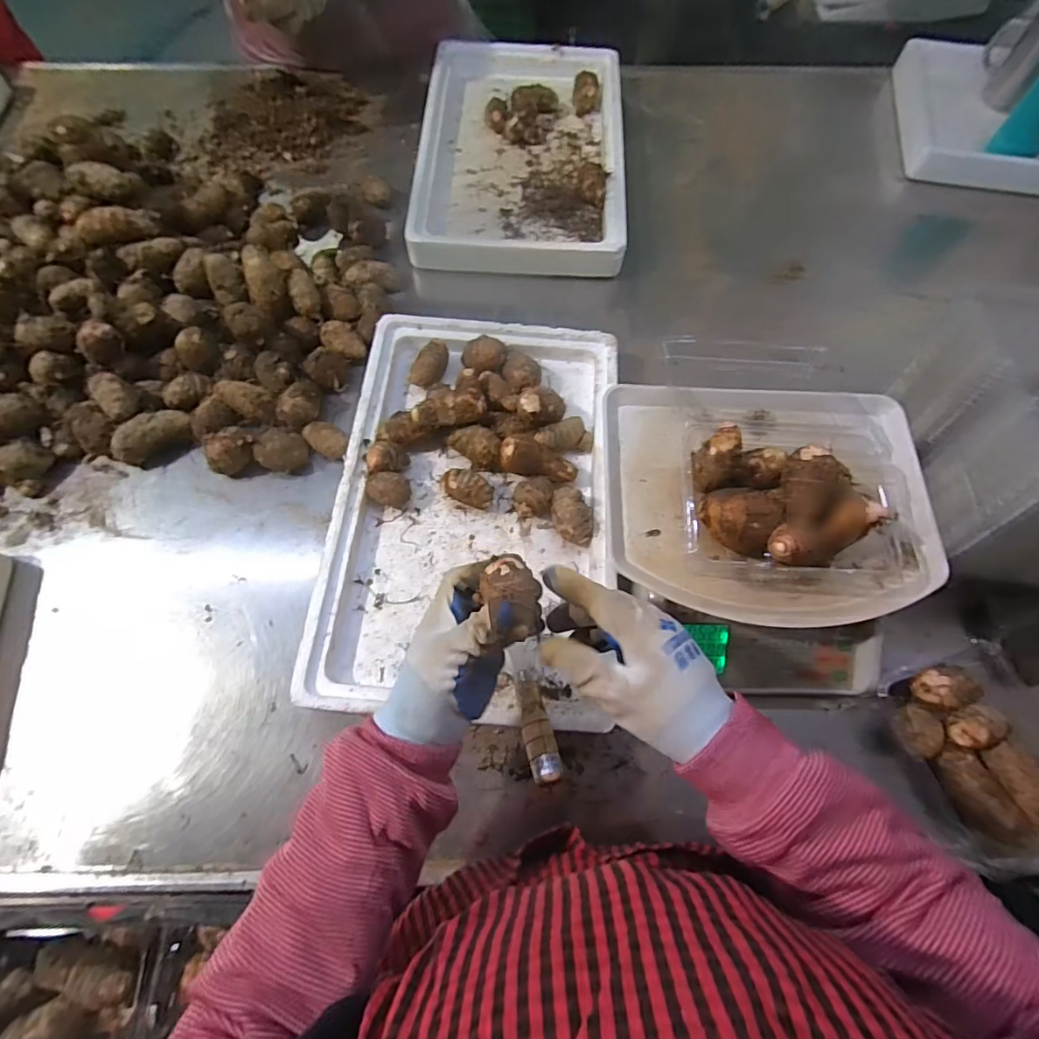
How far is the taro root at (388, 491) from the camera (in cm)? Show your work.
Endpoints: (365, 490), (411, 490)
Real size ≈ 5.0 cm
Size in pixels = 411 - 365 = 46 px
Focal length ≈ 520 px
Distance from the camera = focal length · real size / size in pixels = 520 · 5.0 / 46 = 56.5 cm
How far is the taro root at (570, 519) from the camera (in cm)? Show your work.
Endpoints: (572, 486), (572, 544)
Real size ≈ 6.2 cm
Size in pixels = 544 - 486 = 58 px
Distance from the camera = focal length · real size / size in pixels = 520 · 6.2 / 58 = 55.6 cm
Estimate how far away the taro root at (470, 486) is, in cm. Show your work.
Endpoints: (442, 488), (494, 488)
Real size ≈ 5.7 cm
Size in pixels = 494 - 442 = 52 px
Distance from the camera = focal length · real size / size in pixels = 520 · 5.7 / 52 = 57.0 cm
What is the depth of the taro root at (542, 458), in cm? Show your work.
Endpoints: (499, 455), (576, 469)
Real size ≈ 8.6 cm
Size in pixels = √((576 - 499)² + (469 - 455)²) = 78 px
Distance from the camera = focal length · real size / size in pixels = 520 · 8.6 / 78 = 57.3 cm
